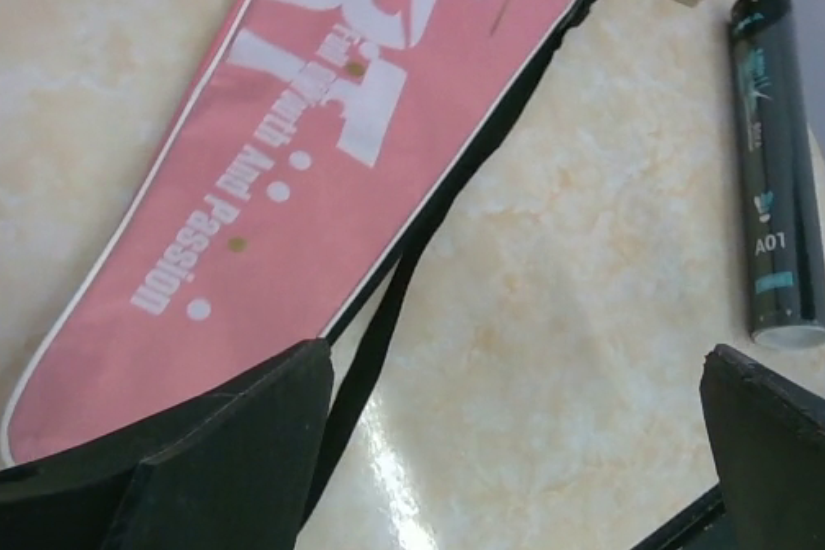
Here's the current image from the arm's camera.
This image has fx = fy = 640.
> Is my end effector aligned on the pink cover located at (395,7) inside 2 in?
No.
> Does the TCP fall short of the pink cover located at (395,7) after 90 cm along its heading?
No.
